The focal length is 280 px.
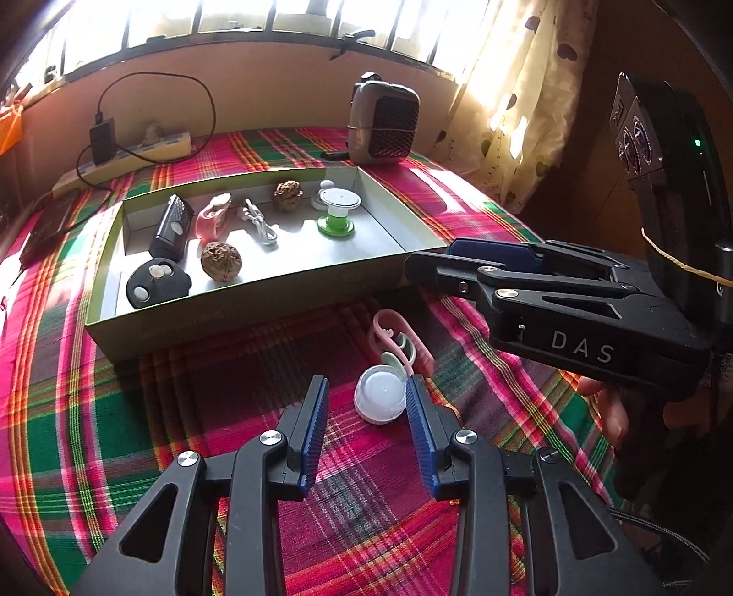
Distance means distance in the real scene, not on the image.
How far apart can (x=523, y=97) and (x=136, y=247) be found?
0.883 metres

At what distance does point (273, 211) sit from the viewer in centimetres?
24.2

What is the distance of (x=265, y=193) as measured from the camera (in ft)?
0.791

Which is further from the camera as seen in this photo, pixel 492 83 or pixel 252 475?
pixel 492 83

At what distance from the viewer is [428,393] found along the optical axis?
0.337 feet

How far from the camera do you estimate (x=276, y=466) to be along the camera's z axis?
0.230 feet

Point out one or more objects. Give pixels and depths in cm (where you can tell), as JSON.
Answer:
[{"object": "white coiled cable", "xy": [259, 223]}, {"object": "plaid cloth", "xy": [68, 412]}, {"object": "white cap", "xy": [382, 397], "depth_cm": 13.0}, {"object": "shallow green tray", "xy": [256, 316], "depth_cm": 15.4}, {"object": "brown walnut", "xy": [287, 195], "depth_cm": 22.8}, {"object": "green-and-white spool", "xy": [338, 211], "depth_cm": 22.2}]

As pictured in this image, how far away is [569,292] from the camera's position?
83 millimetres

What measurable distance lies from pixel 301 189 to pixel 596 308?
0.247 metres

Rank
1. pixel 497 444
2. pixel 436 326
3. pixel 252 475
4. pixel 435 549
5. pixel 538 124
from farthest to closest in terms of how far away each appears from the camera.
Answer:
1. pixel 538 124
2. pixel 436 326
3. pixel 497 444
4. pixel 435 549
5. pixel 252 475

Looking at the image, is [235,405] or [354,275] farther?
[354,275]

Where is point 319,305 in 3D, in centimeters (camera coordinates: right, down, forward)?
(-2.9, -0.4, 17.6)

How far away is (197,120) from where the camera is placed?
36.5 centimetres

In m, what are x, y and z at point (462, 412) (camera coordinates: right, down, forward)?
(0.057, 0.059, 0.152)

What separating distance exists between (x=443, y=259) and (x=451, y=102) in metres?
0.779

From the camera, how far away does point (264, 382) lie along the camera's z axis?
140 millimetres

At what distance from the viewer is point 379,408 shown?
0.129m

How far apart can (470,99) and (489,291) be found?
0.801 metres
